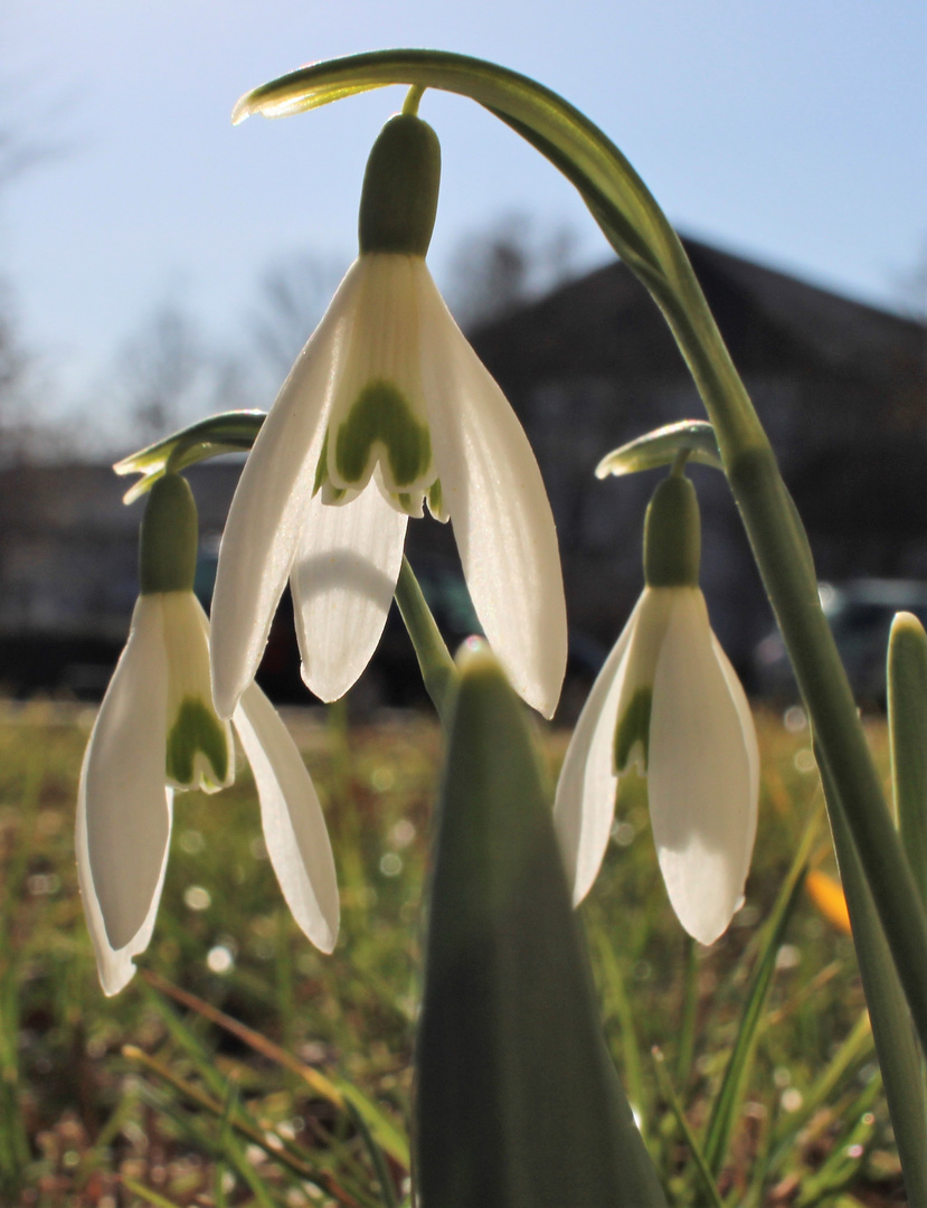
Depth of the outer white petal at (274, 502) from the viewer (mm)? 92mm
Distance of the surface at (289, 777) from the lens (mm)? 103mm
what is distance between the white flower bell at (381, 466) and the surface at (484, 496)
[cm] 0.7cm
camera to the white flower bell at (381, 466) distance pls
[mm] 97mm
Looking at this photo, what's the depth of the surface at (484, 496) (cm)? 9.4cm
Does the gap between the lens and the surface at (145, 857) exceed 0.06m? yep
